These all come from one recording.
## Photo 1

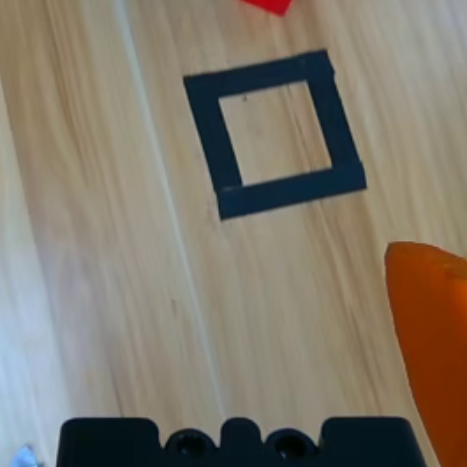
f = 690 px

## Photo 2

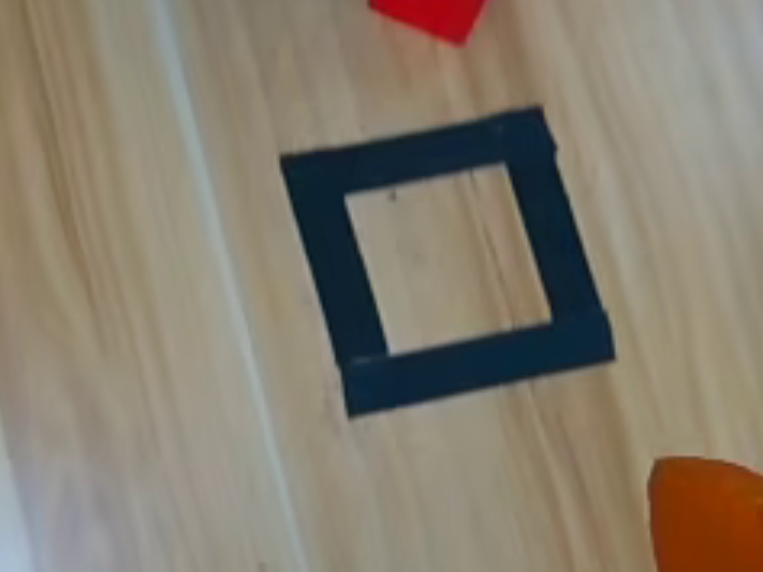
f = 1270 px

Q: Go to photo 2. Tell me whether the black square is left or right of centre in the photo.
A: right
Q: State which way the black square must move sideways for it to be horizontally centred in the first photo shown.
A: left
